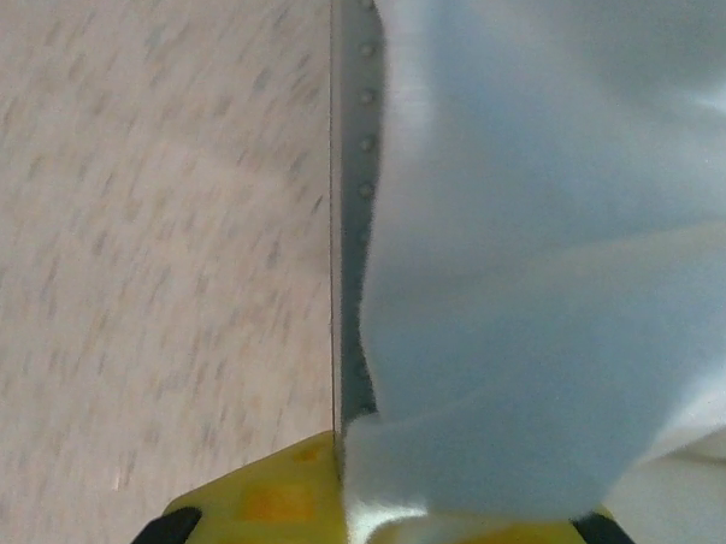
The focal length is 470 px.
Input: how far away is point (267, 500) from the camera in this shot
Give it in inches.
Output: I'd estimate 2.8 inches.
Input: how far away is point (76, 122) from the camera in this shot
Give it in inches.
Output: I'd estimate 5.2 inches.
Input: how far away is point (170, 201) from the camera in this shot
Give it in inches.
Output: I'd estimate 5.5 inches.
